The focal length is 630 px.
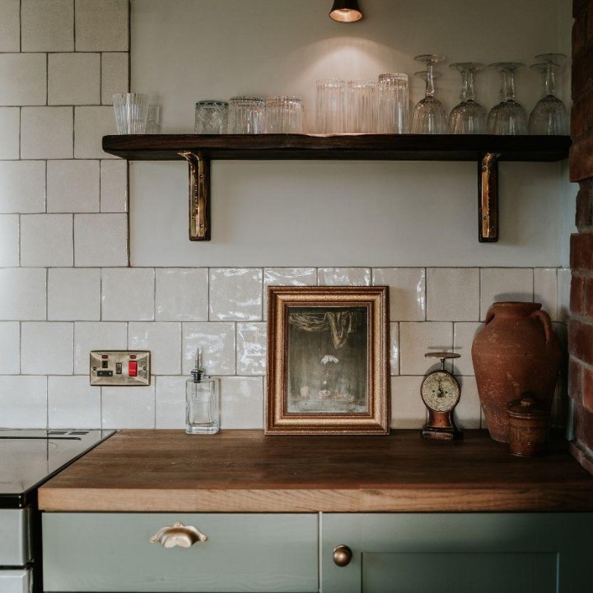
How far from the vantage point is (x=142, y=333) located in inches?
80.8

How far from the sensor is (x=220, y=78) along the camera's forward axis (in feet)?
6.67

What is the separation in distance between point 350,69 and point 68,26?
919 millimetres

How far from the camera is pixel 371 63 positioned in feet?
6.61

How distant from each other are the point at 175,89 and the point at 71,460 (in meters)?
1.18

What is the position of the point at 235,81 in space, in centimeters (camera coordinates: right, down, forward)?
(-19, -69, 203)

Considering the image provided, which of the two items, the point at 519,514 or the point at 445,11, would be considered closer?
the point at 519,514

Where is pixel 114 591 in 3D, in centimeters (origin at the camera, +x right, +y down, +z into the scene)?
(-43, 69, 147)

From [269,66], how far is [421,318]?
94cm

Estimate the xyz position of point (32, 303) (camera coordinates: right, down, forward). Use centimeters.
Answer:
(-86, 2, 206)

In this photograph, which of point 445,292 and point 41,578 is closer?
point 41,578

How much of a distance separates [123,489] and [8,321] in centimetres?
89

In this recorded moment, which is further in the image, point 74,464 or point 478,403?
point 478,403

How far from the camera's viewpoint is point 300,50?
6.63ft

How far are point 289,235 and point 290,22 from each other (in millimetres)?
678

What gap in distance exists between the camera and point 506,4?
2.01 meters

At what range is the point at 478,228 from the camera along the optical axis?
6.61ft

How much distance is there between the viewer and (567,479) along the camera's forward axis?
151 centimetres

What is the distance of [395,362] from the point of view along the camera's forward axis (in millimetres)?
2027

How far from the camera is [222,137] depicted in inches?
71.1

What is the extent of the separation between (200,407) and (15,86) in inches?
47.1
